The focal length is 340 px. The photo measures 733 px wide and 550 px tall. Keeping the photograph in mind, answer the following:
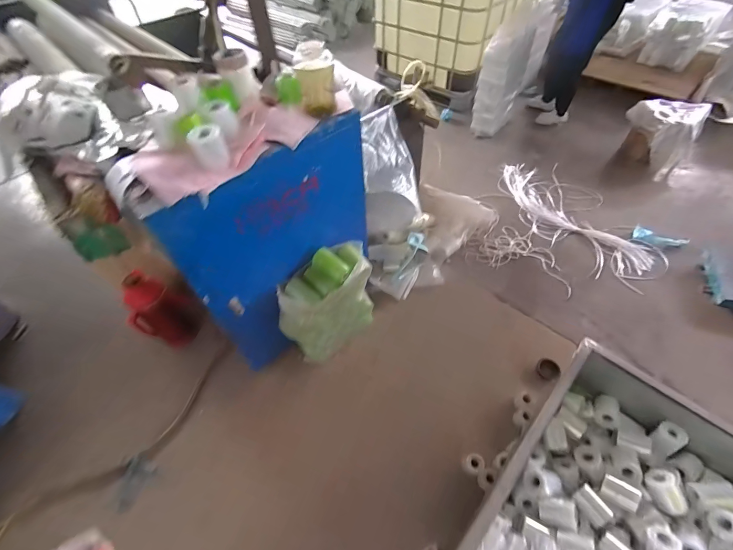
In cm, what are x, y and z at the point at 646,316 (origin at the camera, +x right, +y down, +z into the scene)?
(116.4, 17.3, 143.0)

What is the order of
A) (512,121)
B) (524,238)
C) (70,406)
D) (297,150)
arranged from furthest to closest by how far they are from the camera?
(512,121)
(524,238)
(70,406)
(297,150)

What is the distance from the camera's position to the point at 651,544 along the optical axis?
849 mm

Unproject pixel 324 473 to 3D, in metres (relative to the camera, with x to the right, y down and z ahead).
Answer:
(-0.181, 0.862, 1.493)

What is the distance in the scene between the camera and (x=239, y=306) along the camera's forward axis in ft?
3.501

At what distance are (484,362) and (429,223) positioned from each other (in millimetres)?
715

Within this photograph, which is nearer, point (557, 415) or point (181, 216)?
point (181, 216)

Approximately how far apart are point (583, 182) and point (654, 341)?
103.4 cm

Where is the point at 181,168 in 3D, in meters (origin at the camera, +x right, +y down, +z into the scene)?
(-0.426, -0.247, 0.794)

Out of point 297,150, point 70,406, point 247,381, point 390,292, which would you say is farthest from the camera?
point 390,292

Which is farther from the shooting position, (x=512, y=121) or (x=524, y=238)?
(x=512, y=121)

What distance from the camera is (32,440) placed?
104.5 cm

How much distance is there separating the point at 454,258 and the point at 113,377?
146.5cm

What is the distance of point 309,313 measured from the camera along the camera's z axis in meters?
1.140

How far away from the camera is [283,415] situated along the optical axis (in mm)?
1432

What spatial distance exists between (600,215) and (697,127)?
2.364 feet

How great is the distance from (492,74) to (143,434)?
2.514m

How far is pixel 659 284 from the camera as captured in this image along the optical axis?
1.514 m

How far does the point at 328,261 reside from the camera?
1140 millimetres

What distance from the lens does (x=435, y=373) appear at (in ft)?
5.451

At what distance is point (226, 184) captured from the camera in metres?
0.823

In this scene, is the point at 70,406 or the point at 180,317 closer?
the point at 70,406

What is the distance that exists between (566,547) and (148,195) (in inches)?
52.70
